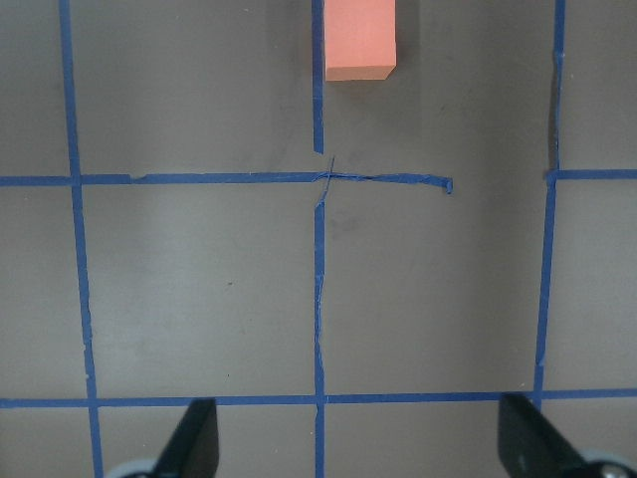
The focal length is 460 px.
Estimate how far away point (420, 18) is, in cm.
44.9
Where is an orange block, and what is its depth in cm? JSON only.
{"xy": [359, 25], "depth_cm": 39.4}
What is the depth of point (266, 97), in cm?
45.7
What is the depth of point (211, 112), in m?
0.458
